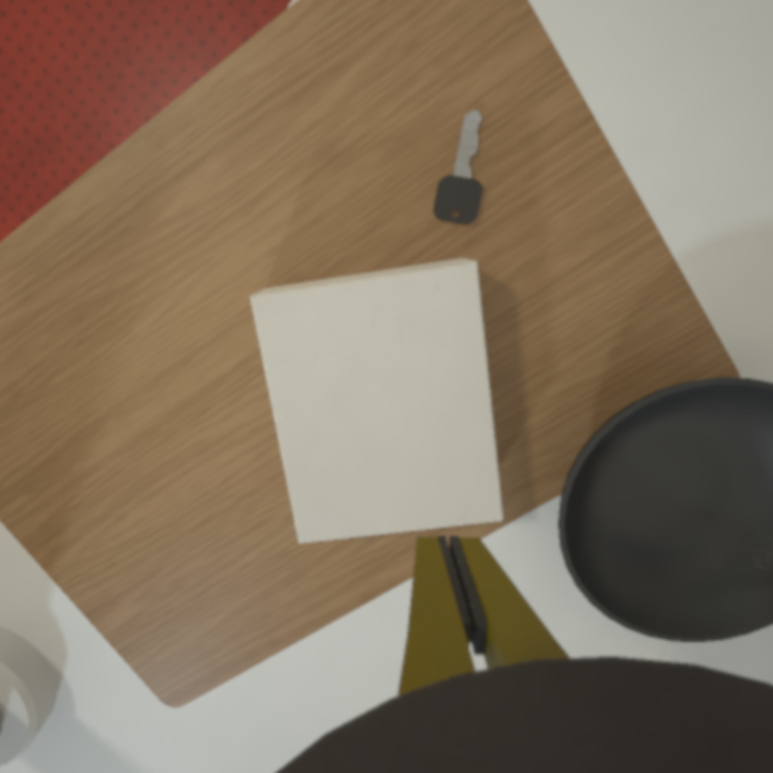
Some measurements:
Q1. For a straight-on approach to the box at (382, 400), what lateral and vertical repositioning does the gripper need first? Tell me briefly.
A1. 1.2 cm left and 0.6 cm up.

Q2. From the tips of the fingers, how far is it to the key? Tell me briefly.
A2. 16.3 cm.

Q3. Still short of the bowl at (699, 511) after the jaws advance 6 cm straight ahead?
A3. yep

